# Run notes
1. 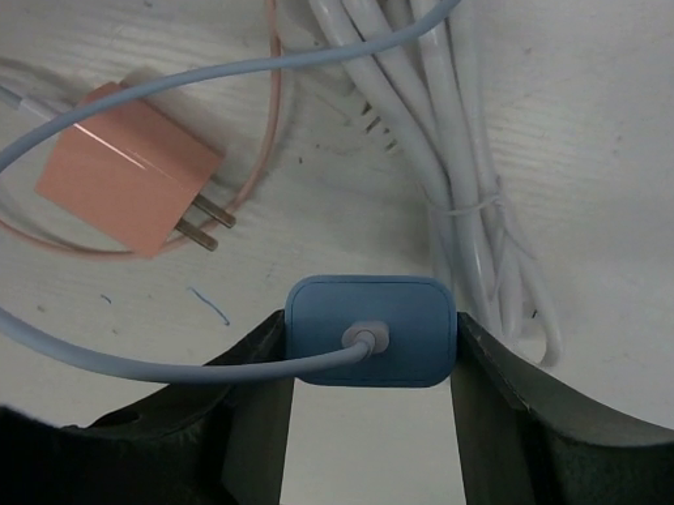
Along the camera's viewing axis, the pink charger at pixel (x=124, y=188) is 17 centimeters out.
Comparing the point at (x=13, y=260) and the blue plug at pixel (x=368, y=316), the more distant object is the point at (x=13, y=260).
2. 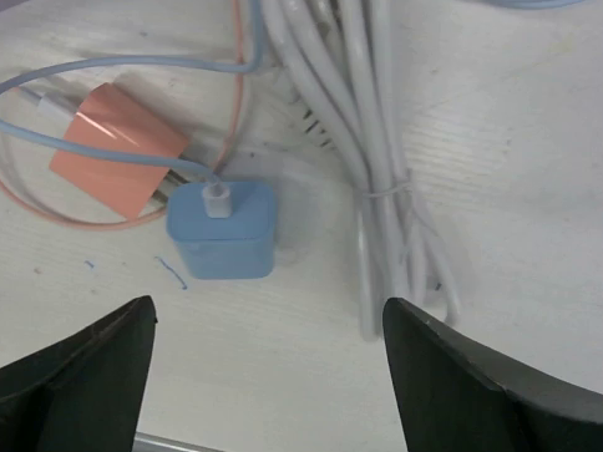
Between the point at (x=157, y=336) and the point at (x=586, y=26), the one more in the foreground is the point at (x=586, y=26).
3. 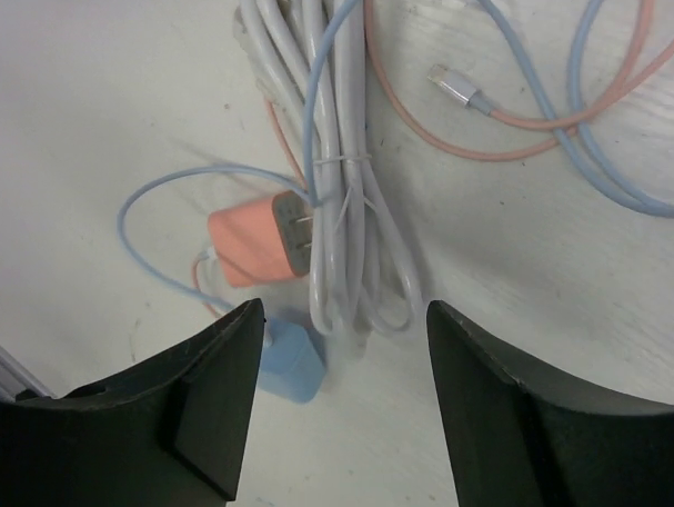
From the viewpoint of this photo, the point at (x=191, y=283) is 27 centimeters away.
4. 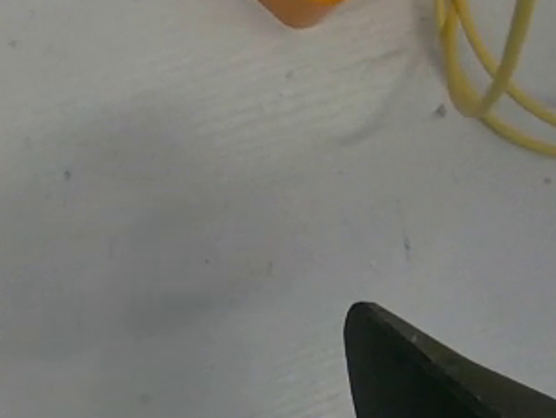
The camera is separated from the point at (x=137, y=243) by 22 centimeters.
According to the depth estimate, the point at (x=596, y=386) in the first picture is 22 centimeters from the camera.
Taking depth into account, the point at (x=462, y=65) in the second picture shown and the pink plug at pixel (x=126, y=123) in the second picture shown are 13 centimeters apart.
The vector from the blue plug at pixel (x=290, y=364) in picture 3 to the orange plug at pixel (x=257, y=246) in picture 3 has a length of 6 centimeters.
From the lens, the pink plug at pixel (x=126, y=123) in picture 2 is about 19 centimeters away.
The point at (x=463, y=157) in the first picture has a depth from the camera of 15 centimeters.
